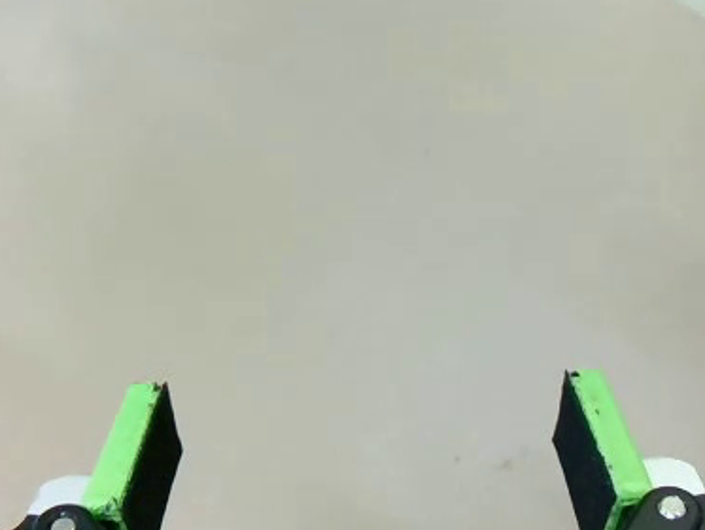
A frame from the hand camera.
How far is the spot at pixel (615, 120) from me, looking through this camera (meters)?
Approximately 0.41 m.
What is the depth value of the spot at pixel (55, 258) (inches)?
Approximately 18 in.
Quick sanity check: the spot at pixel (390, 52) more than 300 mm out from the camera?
Yep.
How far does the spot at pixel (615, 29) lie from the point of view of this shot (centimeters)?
Approximately 43 cm.
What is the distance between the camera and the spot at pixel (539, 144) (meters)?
Approximately 0.41 m.
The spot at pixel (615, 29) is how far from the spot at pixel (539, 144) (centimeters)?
Approximately 11 cm.
